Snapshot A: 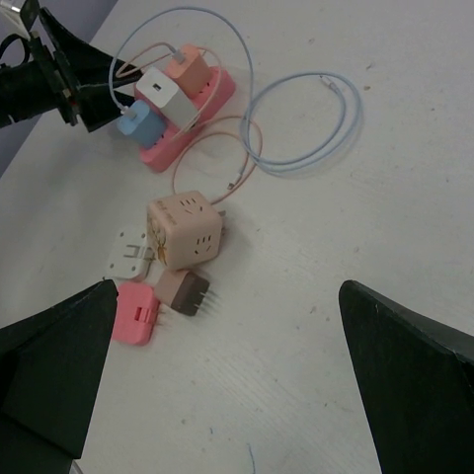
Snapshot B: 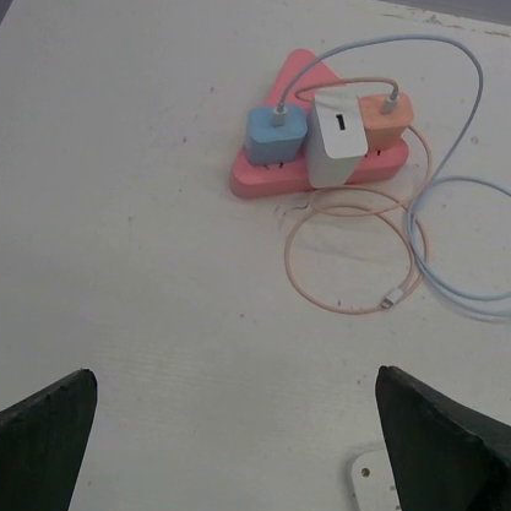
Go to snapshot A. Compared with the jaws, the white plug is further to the left in the image.
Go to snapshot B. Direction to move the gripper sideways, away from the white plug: left.
